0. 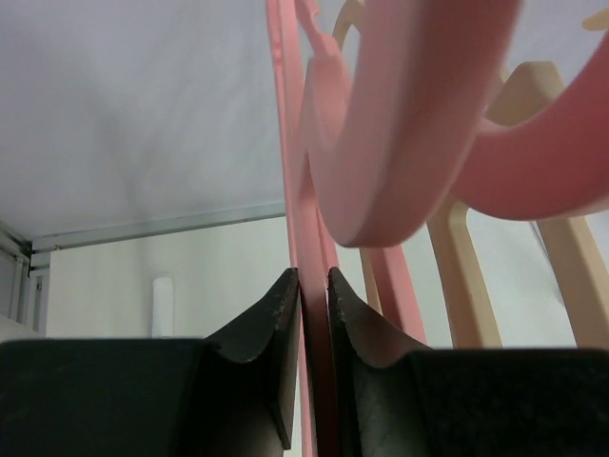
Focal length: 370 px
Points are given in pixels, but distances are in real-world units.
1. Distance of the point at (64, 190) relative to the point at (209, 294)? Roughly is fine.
26cm
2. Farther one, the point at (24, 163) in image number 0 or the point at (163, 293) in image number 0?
The point at (163, 293) in image number 0
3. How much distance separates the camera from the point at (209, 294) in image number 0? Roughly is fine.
60cm
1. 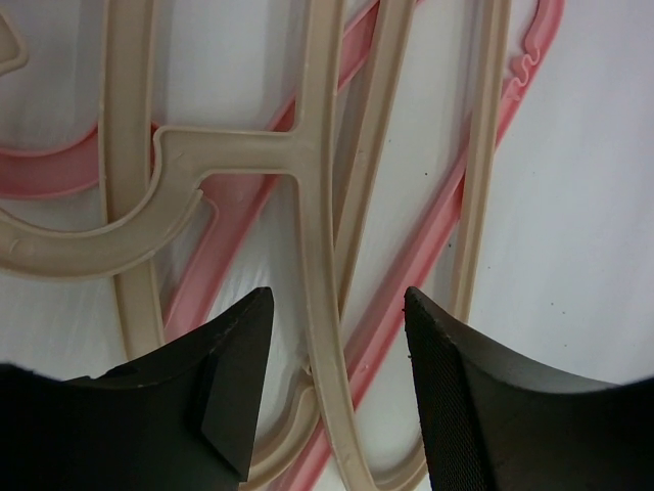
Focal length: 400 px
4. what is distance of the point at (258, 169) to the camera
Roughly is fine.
15cm
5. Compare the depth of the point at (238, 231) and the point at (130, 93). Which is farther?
The point at (238, 231)
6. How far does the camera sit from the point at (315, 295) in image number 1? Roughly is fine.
18cm
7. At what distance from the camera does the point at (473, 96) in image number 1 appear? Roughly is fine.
21cm
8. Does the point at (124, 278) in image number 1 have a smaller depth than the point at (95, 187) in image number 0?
Yes
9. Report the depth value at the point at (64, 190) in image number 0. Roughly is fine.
53cm
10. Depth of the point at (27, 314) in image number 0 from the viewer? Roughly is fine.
57cm
